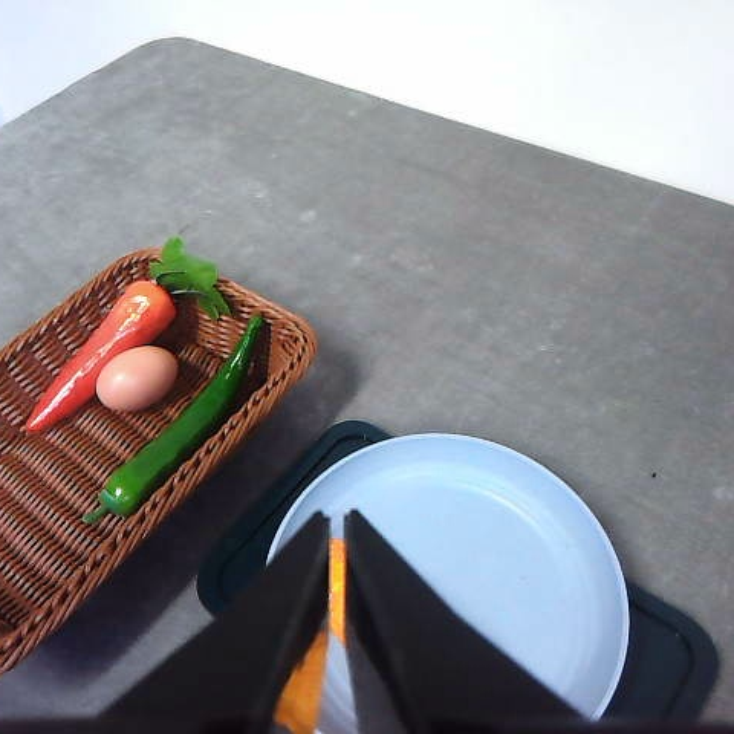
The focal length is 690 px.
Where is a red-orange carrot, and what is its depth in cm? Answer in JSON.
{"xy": [100, 360], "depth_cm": 49.8}
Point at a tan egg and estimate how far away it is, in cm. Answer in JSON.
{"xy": [135, 378], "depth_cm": 48.6}
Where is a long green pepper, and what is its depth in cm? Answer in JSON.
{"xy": [176, 436], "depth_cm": 45.6}
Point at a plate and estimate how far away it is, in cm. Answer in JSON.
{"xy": [490, 568], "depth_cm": 41.1}
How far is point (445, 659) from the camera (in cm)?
7.4
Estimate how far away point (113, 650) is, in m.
0.411
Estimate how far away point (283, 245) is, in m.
0.635
